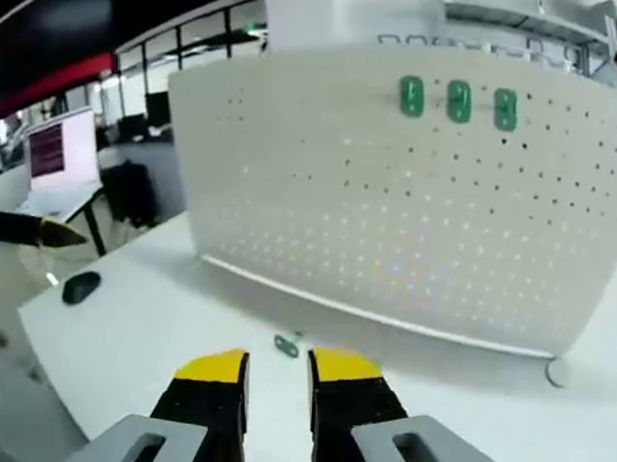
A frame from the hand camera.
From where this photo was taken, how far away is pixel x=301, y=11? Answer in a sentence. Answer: Pixel x=301, y=11 appears at a camera distance of 216.7 cm.
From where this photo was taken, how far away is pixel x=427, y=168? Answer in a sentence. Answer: Pixel x=427, y=168 appears at a camera distance of 29.7 cm.
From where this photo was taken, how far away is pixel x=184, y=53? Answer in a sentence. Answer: Pixel x=184, y=53 appears at a camera distance of 366.5 cm.
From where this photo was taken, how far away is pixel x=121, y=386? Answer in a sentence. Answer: Pixel x=121, y=386 appears at a camera distance of 28.5 cm.
